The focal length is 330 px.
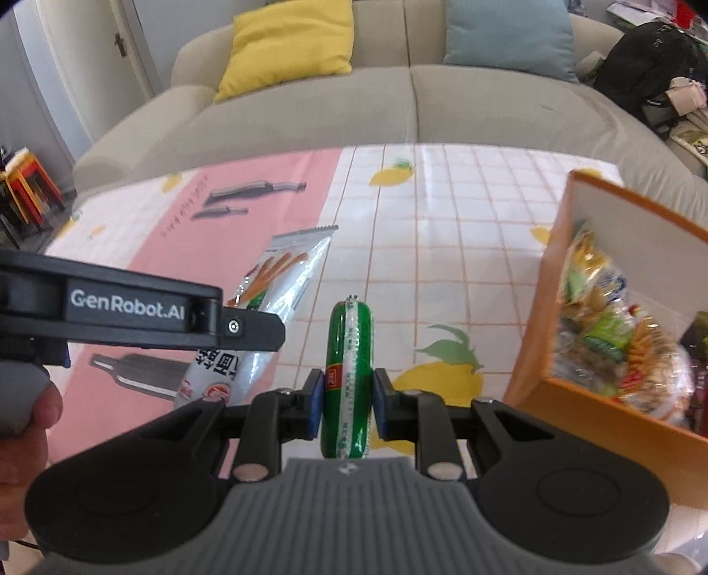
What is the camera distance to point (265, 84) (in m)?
0.858

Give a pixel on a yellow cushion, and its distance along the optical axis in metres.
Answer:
[287,44], 0.812 metres

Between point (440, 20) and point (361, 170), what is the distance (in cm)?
89.6

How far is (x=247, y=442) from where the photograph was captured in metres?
0.067

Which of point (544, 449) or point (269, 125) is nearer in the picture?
point (544, 449)

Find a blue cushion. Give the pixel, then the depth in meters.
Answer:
[509,35], 0.708 meters

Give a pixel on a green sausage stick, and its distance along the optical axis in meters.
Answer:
[350, 366], 0.131 meters

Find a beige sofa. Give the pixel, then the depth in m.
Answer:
[354, 107], 0.657 m

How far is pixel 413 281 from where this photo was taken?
33.4cm

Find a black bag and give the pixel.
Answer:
[642, 65]

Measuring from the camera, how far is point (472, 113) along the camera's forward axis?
58.2 centimetres

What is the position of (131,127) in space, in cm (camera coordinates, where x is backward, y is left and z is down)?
(-82.4, 73.1, -57.6)

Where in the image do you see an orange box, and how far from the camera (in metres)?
(575, 397), 0.129 metres

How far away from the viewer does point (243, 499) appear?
48 millimetres

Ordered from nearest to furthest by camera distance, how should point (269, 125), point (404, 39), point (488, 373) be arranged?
point (488, 373), point (269, 125), point (404, 39)

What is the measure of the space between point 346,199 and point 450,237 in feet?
0.509

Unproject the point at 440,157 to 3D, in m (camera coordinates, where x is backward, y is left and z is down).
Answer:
(-0.485, -0.146, -0.227)

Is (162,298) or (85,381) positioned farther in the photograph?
(85,381)

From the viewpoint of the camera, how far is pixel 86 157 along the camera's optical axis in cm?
74.2

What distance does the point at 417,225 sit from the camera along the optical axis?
1.266ft

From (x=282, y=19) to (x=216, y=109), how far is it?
40.0 cm

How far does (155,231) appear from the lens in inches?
18.95

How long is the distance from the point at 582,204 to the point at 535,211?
5.26 inches
